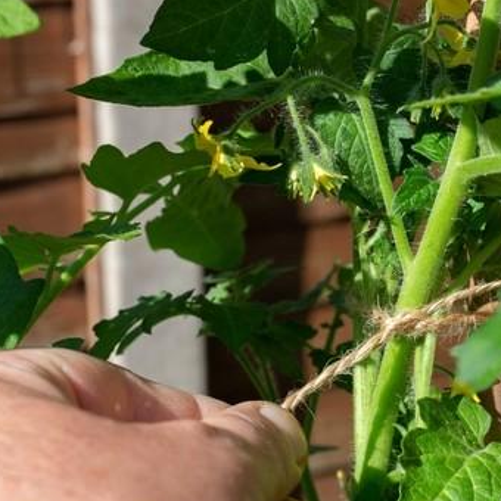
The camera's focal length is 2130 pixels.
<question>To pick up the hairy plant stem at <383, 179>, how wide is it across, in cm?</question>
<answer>0.4 cm.</answer>
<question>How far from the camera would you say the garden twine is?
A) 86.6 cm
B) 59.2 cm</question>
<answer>B</answer>
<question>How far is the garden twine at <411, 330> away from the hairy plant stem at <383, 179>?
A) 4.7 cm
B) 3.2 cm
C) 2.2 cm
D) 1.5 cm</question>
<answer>A</answer>
